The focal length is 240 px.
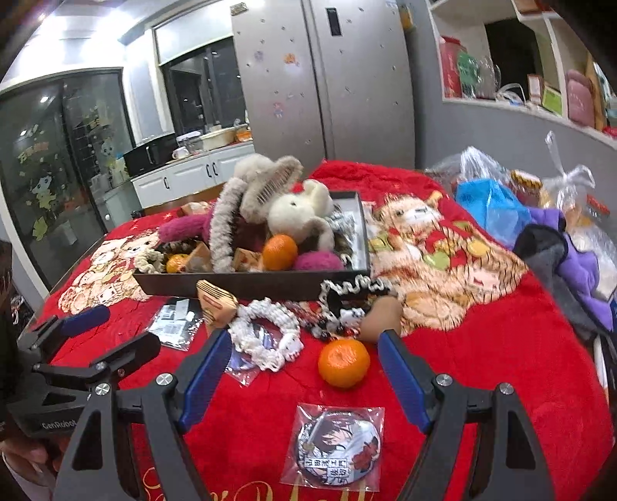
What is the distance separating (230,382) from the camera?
17.6cm

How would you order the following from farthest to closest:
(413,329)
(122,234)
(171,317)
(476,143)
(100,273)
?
(476,143) > (122,234) > (100,273) > (171,317) > (413,329)

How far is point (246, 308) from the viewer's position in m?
0.226

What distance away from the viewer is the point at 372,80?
2.916 feet

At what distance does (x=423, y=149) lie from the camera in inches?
42.56

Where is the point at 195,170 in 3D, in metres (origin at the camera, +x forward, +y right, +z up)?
(1.636, -0.861, 0.758)

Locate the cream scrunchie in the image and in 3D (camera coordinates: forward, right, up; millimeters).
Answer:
(267, 339), at (206, -33, -67)

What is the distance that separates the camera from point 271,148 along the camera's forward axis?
3.850 feet

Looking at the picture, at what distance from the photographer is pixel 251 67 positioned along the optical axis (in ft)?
2.884

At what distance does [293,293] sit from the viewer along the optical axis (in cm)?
23.9

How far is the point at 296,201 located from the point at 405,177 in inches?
13.97

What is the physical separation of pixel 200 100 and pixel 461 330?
249.1 centimetres

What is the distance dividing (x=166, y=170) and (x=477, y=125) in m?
2.082

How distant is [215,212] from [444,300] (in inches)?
10.73

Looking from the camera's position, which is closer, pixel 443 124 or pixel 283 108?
pixel 443 124

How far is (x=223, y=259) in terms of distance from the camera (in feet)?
0.841

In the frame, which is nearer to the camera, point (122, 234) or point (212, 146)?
point (122, 234)

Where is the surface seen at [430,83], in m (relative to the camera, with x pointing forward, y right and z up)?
(0.767, 0.614, 0.892)
